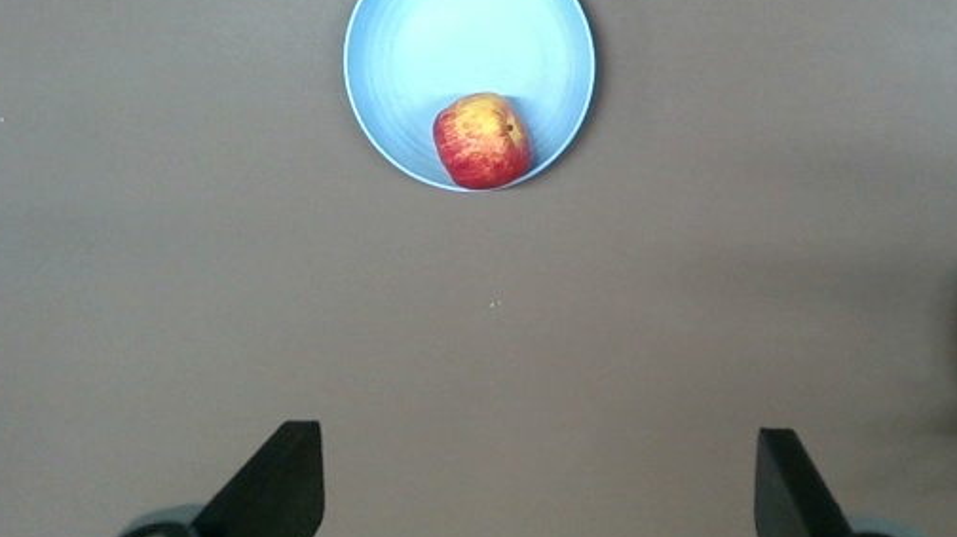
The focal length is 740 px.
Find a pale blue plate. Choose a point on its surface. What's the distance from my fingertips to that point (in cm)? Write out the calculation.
Where the fingertips would meet: at (540, 470), depth ≈ 16.4 cm
Pale blue plate: at (468, 16), depth ≈ 58.9 cm
Forward = object depth − fingertip depth = 58.9 − 16.4 = 42.5 cm
Right of the fingertips ≈ -8.5 cm
Down from the fingertips ≈ -20.3 cm
Distance = √(forward² + right² + down²) = √(42.5² + (-8.5)² + (-20.3)²) = 47.9 cm
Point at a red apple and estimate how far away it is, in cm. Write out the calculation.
Pixel: (481, 141)
Edge pixels: (467, 95), (497, 187)
Size in the image = √((497 − 467)² + (187 − 95)²) = 97 px
Actual size ≈ 7.2 cm
Depth = focal length × actual size ÷ size in the image = 740 × 7.2 ÷ 97 = 54.9 cm
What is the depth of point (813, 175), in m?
0.60
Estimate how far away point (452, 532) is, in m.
0.67
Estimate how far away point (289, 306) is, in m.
0.64
